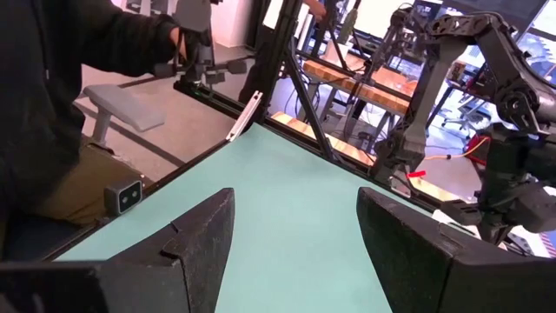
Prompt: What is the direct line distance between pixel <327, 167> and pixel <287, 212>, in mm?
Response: Just about 237 millimeters.

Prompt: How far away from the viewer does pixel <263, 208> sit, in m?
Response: 0.544 meters or so.

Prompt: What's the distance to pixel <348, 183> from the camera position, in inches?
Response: Approximately 27.9 inches.

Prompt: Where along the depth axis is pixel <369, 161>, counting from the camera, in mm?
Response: I'd estimate 848 millimeters.

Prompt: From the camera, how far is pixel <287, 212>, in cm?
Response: About 55.4 centimeters from the camera.

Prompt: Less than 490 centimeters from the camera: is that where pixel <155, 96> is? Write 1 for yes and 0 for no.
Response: 1

